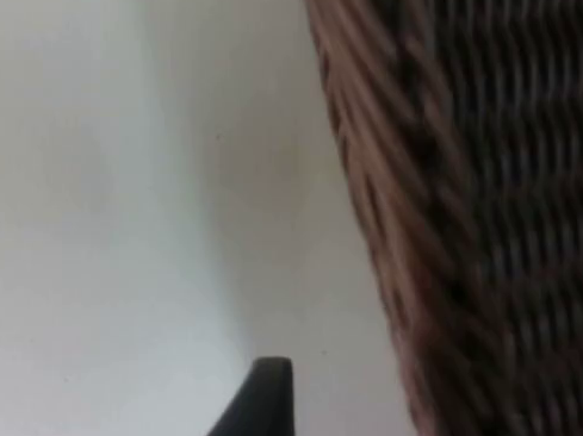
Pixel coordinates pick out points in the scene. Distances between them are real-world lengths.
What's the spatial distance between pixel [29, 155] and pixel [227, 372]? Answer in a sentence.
A string stretched from pixel [29, 155] to pixel [227, 372] would measure 6.8 cm.
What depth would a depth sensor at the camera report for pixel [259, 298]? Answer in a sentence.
The camera sees pixel [259, 298] at a depth of 18.1 cm.
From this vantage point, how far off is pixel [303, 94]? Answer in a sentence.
The z-distance from the camera to pixel [303, 94] is 18.2 cm.
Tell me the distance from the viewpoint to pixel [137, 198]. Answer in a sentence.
The distance from the camera to pixel [137, 198] is 16.9 cm.
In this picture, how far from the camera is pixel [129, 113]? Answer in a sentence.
Along the camera's viewing axis, pixel [129, 113] is 16.8 cm out.
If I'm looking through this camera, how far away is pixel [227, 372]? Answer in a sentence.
The z-distance from the camera to pixel [227, 372] is 17.9 cm.
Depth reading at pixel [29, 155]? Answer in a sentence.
The estimated depth of pixel [29, 155] from the camera is 16.1 cm.
